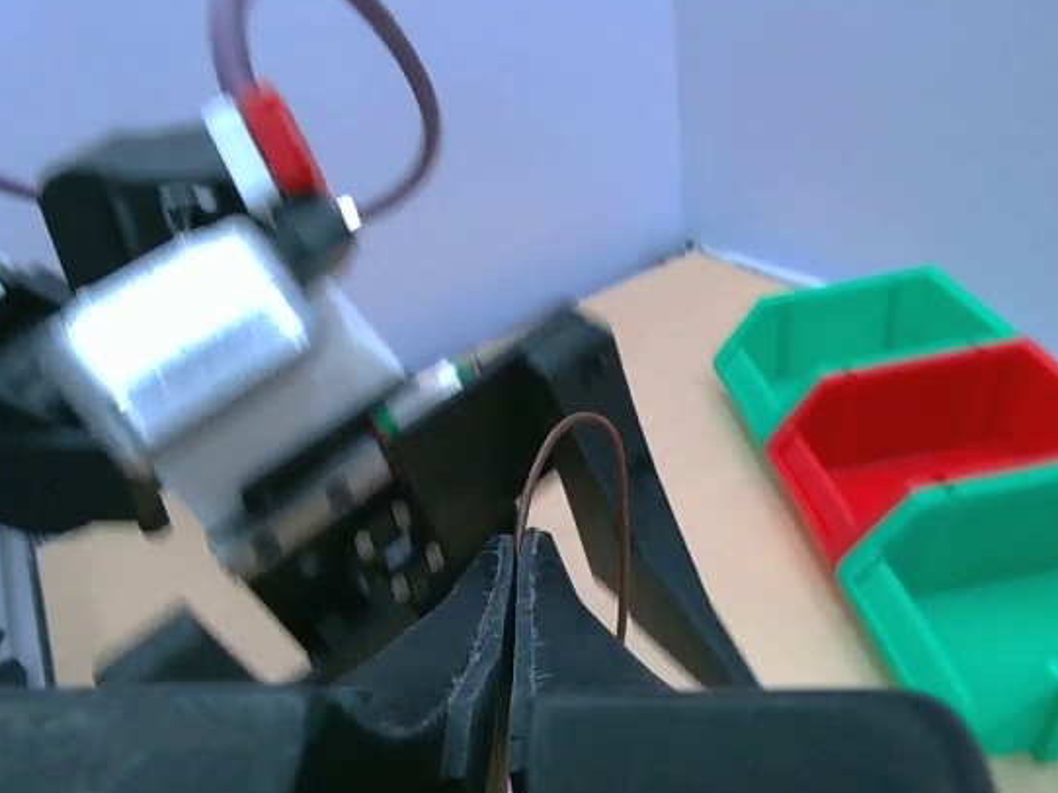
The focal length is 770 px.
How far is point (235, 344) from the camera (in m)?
0.139
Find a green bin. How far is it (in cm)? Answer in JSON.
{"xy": [1010, 592], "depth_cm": 43.9}
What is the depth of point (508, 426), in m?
0.203
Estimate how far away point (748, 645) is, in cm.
44.2
